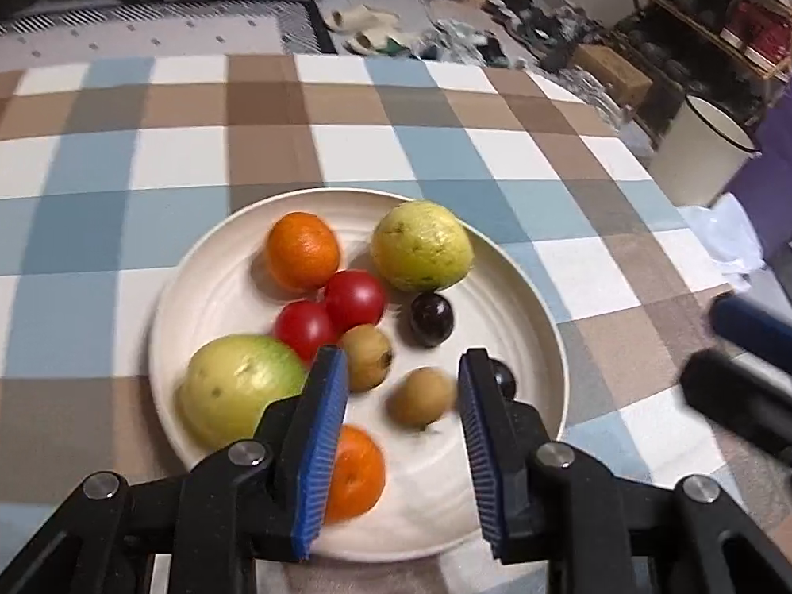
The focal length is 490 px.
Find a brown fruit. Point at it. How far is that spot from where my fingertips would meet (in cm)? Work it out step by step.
Where the fingertips would meet: at (404, 361), depth: about 13.1 cm
Brown fruit: at (367, 348), depth: about 20.8 cm
Forward = object depth - fingertip depth = 20.8 - 13.1 = 7.7 cm
Right of the fingertips: about -1.6 cm
Down from the fingertips: about 1.5 cm
Total distance = sqrt(forward^2 + right^2 + down^2) = sqrt(7.7^2 + (-1.6)^2 + 1.5^2) = 8.0 cm
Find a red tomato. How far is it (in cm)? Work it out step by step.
Position in the image: (354, 294)
Opposite edges: (326, 306), (384, 290)
Apparent size = sqrt((384 - 326)^2 + (306 - 290)^2) = 60 px
Physical size: about 2.9 cm
Distance = focal length * physical size / apparent size = 490 * 2.9 / 60 = 23.7 cm
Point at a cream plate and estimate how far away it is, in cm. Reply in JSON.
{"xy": [221, 291], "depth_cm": 23.4}
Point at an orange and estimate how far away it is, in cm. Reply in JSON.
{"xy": [359, 477], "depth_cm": 16.6}
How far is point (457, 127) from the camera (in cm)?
40.5
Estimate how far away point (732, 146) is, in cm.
99.6
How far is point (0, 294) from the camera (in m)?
0.197
